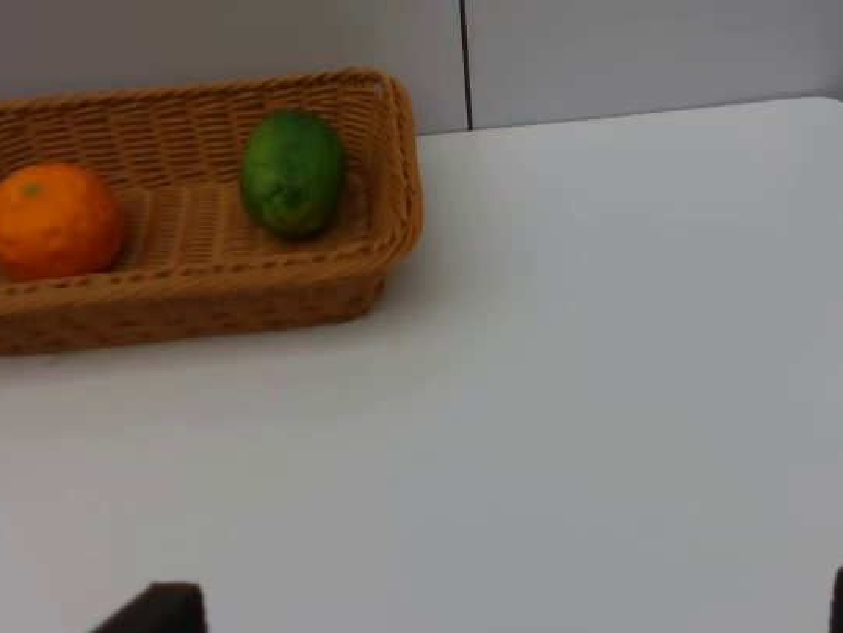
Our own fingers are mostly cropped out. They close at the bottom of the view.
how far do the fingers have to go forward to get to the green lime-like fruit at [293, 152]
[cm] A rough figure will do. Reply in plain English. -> Moving straight along its axis, the tool tip reaches the level of the green lime-like fruit at [293, 152] after 40 centimeters.
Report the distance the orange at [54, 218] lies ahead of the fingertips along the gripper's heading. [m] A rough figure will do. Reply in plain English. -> Measured along the approach axis, the fingertips are short of the orange at [54, 218] by 0.38 meters.
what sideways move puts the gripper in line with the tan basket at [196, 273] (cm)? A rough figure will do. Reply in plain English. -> The sideways correction needed to align the end effector with the tan basket at [196, 273] is 14 centimeters left.
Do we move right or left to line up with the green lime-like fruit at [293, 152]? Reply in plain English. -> Compared with the jaws, the green lime-like fruit at [293, 152] is off to the left.
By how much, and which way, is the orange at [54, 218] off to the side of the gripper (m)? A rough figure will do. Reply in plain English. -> For the fingers to line up with the orange at [54, 218], the hand should shift 0.22 meters left.
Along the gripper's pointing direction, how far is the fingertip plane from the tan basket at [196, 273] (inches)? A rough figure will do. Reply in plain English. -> Measured along the approach axis, the fingertips are short of the tan basket at [196, 273] by 13 inches.
